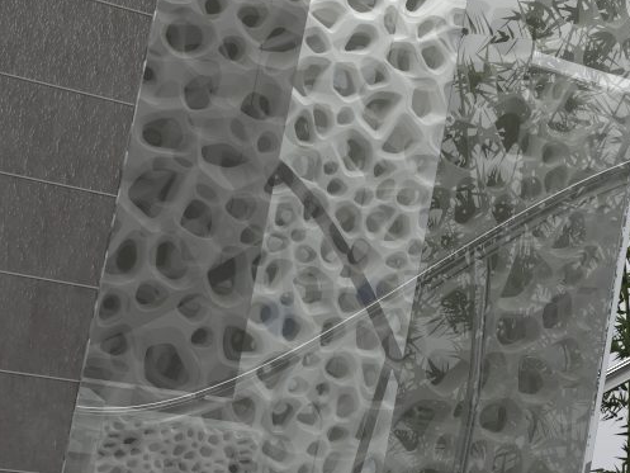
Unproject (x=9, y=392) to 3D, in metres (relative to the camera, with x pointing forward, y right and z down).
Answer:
(1.58, -0.42, 0.21)

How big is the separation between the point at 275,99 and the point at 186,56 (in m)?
0.15

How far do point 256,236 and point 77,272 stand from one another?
0.27 m

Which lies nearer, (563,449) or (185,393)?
(185,393)

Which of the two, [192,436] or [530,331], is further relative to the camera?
[530,331]

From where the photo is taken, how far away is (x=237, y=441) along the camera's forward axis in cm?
170

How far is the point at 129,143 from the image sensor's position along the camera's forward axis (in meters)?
1.64

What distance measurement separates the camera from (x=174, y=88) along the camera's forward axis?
1.66 m

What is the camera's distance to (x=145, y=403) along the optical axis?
5.42 feet

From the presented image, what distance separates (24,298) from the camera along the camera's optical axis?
1.59m

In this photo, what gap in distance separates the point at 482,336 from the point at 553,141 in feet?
1.16

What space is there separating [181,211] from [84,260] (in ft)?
0.51

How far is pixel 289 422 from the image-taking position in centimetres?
173

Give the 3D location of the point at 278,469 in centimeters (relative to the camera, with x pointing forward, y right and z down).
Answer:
(172, -6, 36)

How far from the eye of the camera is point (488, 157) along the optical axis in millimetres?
1843

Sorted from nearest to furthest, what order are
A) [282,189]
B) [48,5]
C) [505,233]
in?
1. [48,5]
2. [282,189]
3. [505,233]

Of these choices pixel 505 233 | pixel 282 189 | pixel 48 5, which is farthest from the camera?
pixel 505 233

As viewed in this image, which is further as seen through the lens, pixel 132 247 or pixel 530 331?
pixel 530 331

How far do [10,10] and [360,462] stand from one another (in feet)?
2.78

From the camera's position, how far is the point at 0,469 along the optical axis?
1580mm

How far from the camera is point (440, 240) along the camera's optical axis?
1.81 meters

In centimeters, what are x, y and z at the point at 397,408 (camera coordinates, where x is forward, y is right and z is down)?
(179, 13, 27)

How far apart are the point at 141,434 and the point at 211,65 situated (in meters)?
0.55
